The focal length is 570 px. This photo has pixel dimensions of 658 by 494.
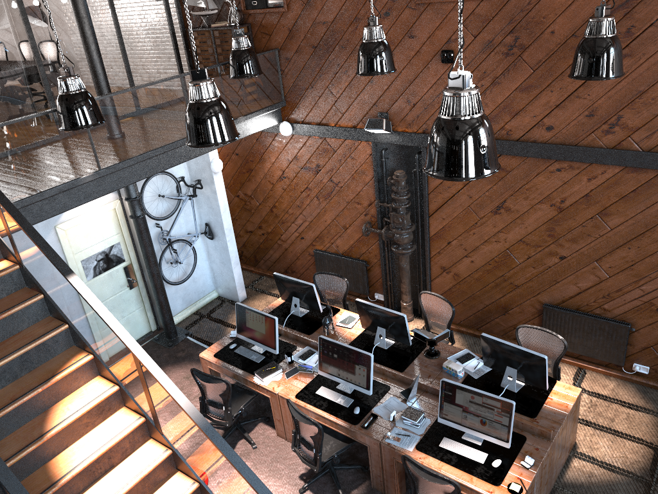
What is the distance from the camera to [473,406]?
17.5ft

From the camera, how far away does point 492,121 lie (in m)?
6.69

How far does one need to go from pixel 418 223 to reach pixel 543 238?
172 cm

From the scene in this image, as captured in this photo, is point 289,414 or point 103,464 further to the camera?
point 289,414

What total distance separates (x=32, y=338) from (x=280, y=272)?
572 cm

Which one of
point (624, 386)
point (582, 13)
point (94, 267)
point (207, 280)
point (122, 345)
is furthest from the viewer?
point (207, 280)

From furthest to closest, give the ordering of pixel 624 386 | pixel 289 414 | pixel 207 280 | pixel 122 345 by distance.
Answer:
1. pixel 207 280
2. pixel 624 386
3. pixel 289 414
4. pixel 122 345

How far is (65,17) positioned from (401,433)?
21.9 feet

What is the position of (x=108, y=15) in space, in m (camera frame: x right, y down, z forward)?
(-3.08, -3.22, 7.95)

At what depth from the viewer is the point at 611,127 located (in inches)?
234

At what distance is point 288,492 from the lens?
606 cm

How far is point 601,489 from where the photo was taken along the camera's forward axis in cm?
569

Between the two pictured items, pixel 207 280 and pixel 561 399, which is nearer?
pixel 561 399

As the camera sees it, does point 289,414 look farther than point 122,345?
Yes

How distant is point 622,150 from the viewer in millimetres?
5939

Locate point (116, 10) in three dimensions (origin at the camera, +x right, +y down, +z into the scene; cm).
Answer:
(-300, -333, 804)

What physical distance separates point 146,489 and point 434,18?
18.6 feet

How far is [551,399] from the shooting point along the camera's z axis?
5.84 metres

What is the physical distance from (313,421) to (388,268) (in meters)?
3.54

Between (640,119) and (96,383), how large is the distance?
5735mm

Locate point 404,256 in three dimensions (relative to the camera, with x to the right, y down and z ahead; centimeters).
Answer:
(108, 14, 813)

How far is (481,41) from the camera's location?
6368mm

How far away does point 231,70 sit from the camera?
7.20m
